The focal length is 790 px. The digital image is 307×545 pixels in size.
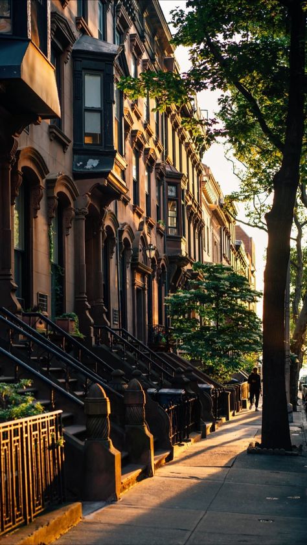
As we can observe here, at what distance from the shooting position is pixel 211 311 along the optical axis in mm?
30594

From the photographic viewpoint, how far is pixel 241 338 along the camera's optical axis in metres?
30.1

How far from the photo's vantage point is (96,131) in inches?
781

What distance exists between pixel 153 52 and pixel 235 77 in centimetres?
1519

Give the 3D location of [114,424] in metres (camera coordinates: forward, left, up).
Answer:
(12.16, 0.60, -2.34)

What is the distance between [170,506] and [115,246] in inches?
562

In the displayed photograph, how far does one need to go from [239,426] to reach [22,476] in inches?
641

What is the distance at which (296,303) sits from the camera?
152ft

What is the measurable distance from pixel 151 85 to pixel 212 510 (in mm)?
11508

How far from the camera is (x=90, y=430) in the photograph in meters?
9.69

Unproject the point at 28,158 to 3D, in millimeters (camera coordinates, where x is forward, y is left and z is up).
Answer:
(15898, 2504, 2296)

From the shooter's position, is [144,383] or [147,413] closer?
[147,413]

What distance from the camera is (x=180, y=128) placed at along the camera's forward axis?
38.7 metres

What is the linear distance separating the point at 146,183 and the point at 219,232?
1295 inches

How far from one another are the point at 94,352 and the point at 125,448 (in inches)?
266

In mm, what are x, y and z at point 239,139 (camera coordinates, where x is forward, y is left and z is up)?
(19828, -2166, 3334)

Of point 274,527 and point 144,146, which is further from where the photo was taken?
point 144,146

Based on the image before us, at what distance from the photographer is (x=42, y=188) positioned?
1673cm

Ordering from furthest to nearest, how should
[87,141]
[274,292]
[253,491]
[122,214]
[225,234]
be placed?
[225,234] > [122,214] > [87,141] > [274,292] > [253,491]

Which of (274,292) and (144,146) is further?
(144,146)

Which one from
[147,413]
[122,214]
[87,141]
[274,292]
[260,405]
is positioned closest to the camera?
[147,413]

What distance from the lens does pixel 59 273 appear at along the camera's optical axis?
18078 millimetres

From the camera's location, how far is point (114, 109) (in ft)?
69.3
